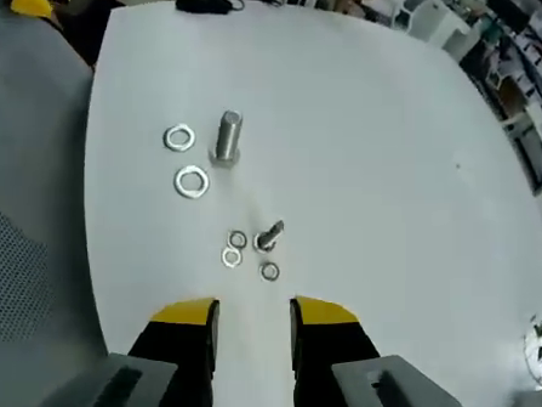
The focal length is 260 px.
Straight-line distance, the point at (58, 184) to the point at (203, 50)? Report lengths in centimeters. Digits only.

28.8

Looking at this photo, what's the depth of the point at (146, 162)? Report lengths in centimeters. Digits only.

24.8

Camera-to-point at (184, 281) range? Report lengths in centimeters. Digits only.

21.7

